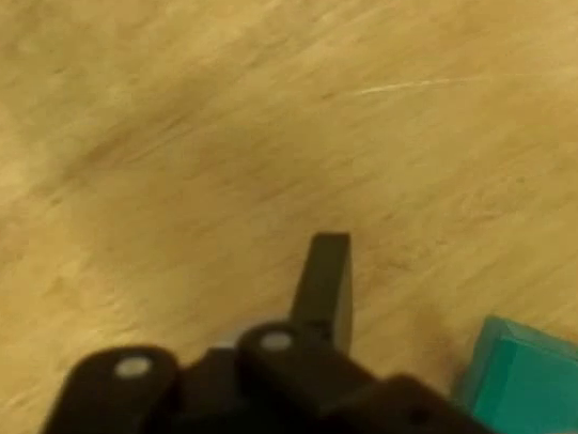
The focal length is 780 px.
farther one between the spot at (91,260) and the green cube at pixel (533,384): The spot at (91,260)
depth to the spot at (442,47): 242 mm
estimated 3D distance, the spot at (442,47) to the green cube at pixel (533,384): 107 mm
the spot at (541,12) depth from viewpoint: 238 mm
